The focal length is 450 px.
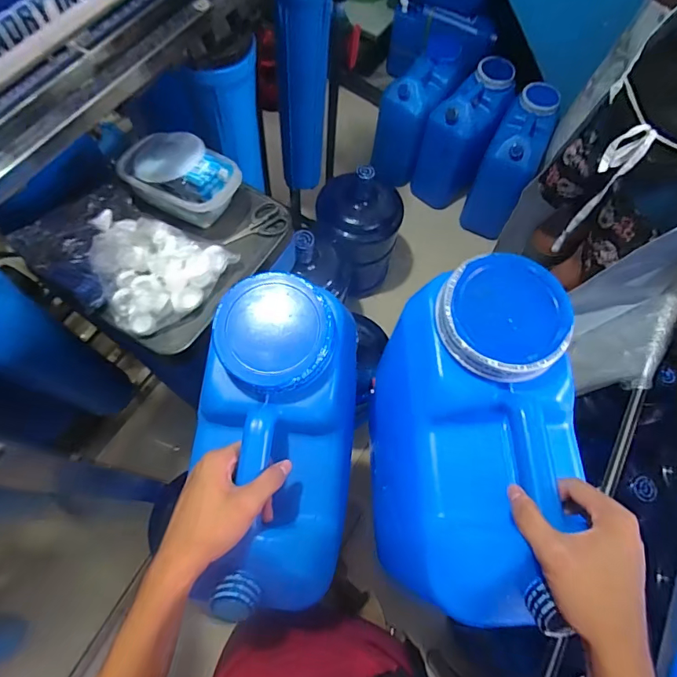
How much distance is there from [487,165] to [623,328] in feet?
2.280

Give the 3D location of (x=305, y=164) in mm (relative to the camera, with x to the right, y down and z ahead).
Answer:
(-79, -422, 1091)

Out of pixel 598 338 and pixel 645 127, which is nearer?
pixel 645 127

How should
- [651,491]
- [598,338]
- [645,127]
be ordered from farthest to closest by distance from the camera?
[598,338] > [651,491] > [645,127]

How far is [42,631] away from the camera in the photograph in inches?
41.86

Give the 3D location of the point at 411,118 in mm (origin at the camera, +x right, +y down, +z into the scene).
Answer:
(245, -732, 1498)

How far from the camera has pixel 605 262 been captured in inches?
38.22

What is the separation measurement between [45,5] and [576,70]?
151.2 centimetres

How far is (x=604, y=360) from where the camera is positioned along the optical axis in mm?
1065

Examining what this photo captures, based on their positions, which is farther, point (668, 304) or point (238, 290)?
point (668, 304)

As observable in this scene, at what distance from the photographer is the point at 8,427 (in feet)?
3.444

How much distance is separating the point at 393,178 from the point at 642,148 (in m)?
1.053

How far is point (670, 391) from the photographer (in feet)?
3.708

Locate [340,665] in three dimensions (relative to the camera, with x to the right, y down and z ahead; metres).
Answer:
(0.002, 0.290, 0.398)

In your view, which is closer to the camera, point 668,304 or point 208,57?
point 208,57

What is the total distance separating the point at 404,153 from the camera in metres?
1.614

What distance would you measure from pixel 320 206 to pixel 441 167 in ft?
1.783

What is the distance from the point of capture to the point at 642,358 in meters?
0.957

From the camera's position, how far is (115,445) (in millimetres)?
1265

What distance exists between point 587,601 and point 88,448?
4.120ft

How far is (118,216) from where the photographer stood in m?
0.694

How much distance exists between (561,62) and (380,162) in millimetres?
662

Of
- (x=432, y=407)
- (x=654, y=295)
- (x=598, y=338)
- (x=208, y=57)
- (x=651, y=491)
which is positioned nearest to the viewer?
(x=432, y=407)
